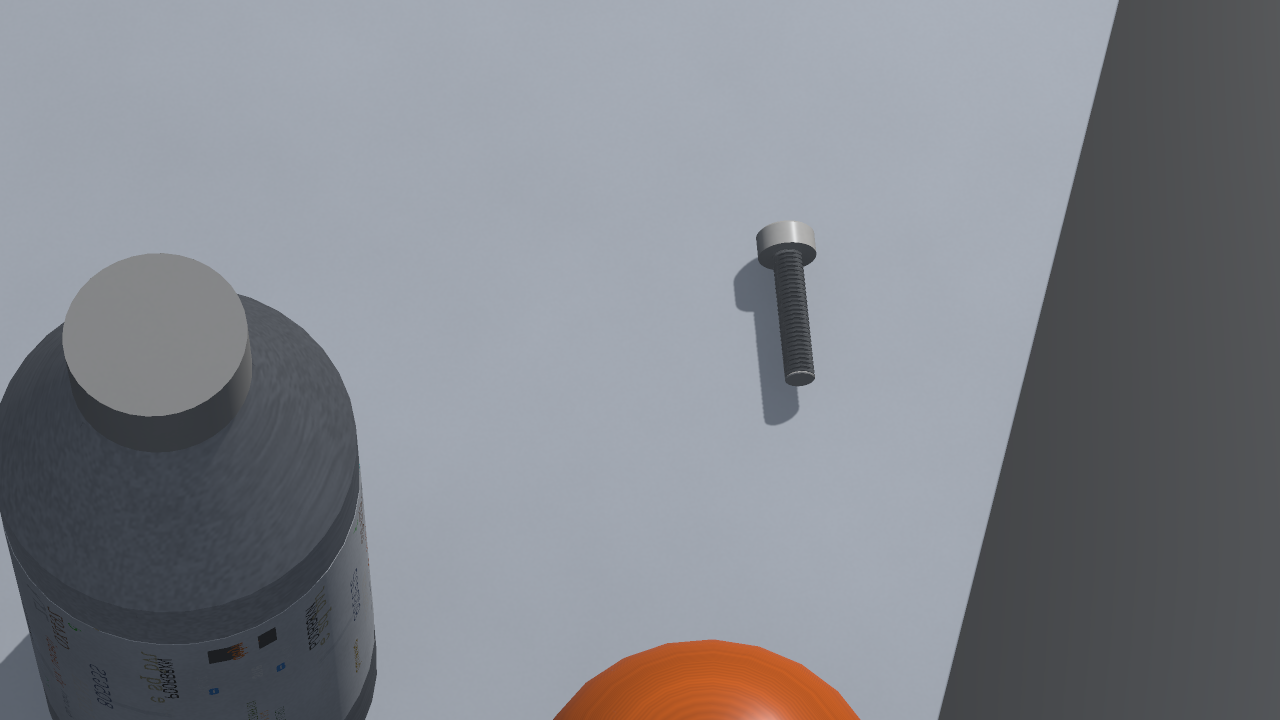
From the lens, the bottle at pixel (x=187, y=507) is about 31.1 inches away.
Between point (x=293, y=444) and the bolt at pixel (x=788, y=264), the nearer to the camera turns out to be point (x=293, y=444).
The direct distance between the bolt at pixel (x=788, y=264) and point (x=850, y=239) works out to 0.7 inches.
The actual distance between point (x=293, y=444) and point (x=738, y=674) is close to 3.6 inches.
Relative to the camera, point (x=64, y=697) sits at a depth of 33.7 inches.
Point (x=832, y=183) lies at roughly 37.2 inches from the camera.
